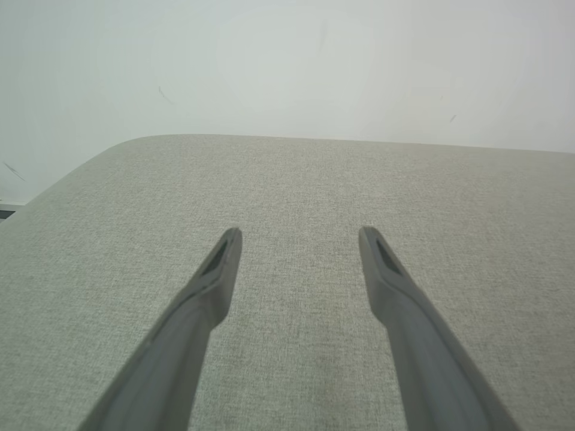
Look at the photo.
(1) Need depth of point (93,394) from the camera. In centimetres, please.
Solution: 15.6 cm, roughly.
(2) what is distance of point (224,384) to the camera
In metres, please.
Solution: It's about 0.158 m away.
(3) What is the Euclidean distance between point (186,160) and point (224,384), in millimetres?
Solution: They're about 291 mm apart.
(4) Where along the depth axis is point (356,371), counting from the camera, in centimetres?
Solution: Estimated at 16.2 cm.
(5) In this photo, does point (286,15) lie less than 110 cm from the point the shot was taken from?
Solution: yes
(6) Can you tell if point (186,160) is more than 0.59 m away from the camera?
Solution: no
